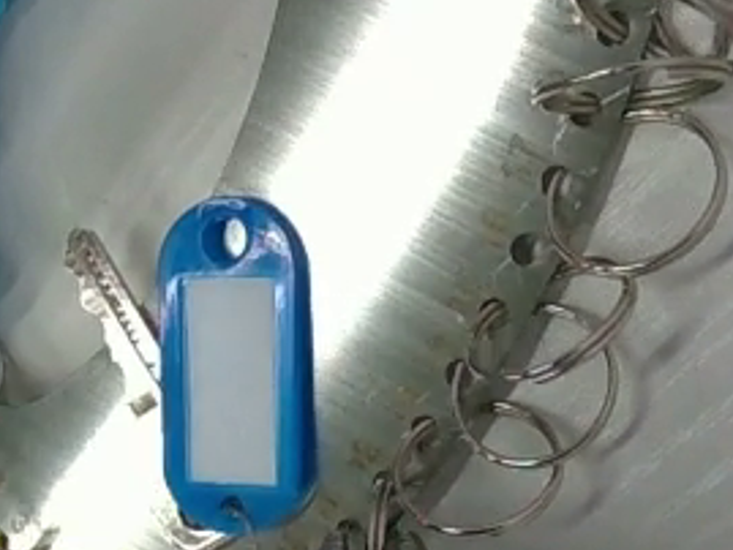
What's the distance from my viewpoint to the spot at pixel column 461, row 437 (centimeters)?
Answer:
I'd say 14.6 cm.
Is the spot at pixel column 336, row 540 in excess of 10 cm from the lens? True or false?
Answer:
true
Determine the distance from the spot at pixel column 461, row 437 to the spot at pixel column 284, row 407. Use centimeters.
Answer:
Estimated: 2.5 cm.
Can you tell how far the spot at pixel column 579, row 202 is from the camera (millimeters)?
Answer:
The depth is 141 mm.
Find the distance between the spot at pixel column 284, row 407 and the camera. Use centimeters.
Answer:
Roughly 15.0 cm.
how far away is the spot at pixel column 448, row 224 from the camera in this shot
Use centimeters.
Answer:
It's roughly 14.7 cm from the lens.
